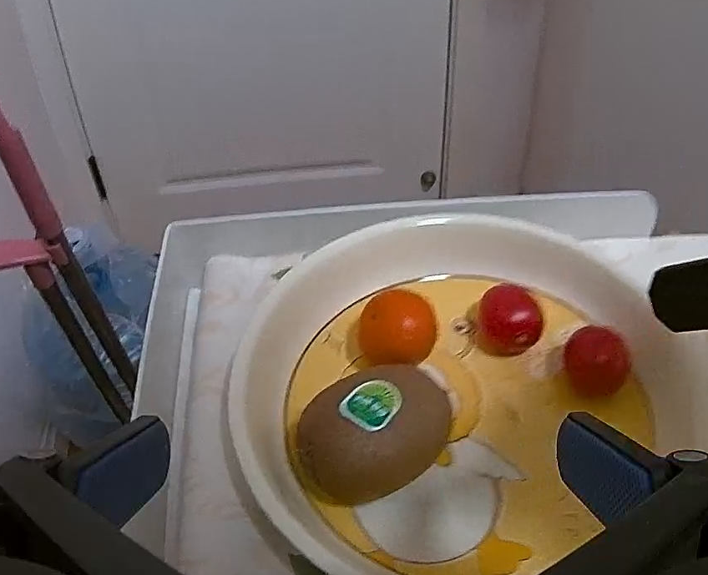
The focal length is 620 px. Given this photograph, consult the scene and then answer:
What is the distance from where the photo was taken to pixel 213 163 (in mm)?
1299

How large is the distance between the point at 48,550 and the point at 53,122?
1281 millimetres

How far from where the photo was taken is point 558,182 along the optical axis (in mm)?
1193

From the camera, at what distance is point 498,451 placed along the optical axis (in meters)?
0.250

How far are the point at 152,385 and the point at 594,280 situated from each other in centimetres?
21.1

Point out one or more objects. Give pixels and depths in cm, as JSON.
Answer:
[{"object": "white plate", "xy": [264, 353], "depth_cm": 26.3}, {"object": "brown kiwi", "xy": [372, 434], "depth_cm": 21.6}]

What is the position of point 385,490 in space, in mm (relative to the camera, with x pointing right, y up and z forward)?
(11, -74, 219)

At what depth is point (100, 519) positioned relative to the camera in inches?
3.03

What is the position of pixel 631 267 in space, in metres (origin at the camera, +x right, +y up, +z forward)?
(0.157, 0.011, 0.329)

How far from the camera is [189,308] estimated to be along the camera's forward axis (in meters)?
0.300

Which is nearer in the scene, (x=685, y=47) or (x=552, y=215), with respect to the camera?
(x=552, y=215)

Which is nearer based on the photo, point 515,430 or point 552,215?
point 515,430

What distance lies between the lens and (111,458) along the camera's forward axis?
0.367 ft

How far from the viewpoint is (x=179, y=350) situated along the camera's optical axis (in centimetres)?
27.7

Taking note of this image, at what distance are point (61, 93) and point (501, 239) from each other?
1105mm

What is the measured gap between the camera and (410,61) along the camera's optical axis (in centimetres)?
116.8

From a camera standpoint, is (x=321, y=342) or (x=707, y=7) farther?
(x=707, y=7)

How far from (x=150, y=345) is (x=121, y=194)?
3.863 feet
